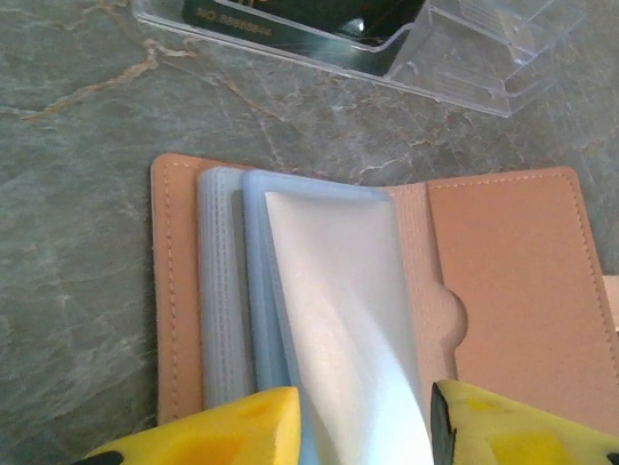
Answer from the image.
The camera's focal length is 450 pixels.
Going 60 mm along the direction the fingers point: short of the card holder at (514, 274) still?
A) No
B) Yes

B

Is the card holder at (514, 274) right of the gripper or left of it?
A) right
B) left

A

